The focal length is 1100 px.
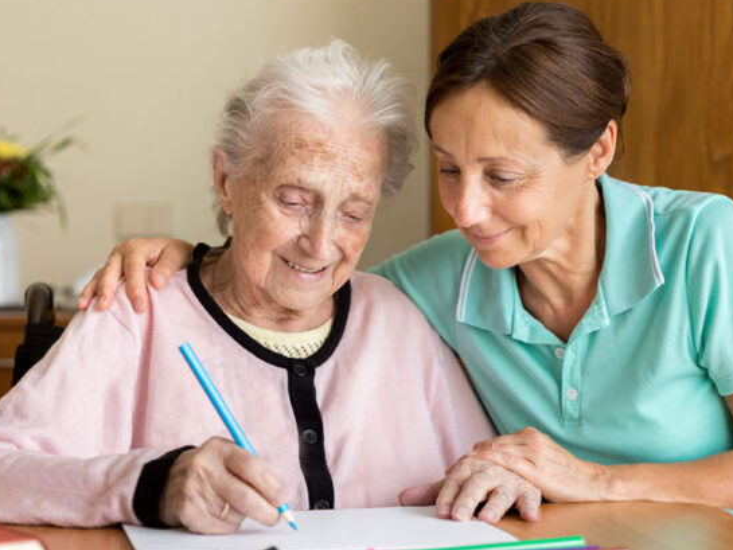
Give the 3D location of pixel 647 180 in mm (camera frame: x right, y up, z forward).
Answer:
(560, 187, 2205)

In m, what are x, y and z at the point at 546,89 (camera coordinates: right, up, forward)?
(0.21, 0.22, 1.31)

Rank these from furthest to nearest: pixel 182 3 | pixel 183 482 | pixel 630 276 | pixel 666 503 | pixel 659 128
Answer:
pixel 182 3, pixel 659 128, pixel 630 276, pixel 666 503, pixel 183 482

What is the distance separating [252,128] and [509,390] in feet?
1.58

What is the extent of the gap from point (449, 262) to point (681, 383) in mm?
391

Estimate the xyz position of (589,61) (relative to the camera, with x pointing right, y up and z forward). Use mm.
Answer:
(273, 261, 1354)

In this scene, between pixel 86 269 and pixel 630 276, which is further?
pixel 86 269

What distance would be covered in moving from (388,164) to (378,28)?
4.81 ft

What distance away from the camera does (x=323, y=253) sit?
140 centimetres

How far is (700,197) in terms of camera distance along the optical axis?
1.46 m

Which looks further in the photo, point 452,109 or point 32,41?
point 32,41

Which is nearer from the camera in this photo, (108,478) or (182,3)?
(108,478)

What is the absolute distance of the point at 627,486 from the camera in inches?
47.4

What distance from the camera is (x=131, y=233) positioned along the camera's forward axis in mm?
3190

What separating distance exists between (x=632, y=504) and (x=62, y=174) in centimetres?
248

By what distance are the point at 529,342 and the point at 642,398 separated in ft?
0.54

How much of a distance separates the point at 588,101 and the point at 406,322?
0.40 m

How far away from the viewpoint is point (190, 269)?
4.84 feet

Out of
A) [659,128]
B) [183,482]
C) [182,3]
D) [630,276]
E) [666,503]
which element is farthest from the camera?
[182,3]

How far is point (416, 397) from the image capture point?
1.50 meters

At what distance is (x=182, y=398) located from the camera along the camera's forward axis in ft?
4.45

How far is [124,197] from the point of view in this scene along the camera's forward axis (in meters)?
3.21

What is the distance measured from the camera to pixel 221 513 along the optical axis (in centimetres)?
100
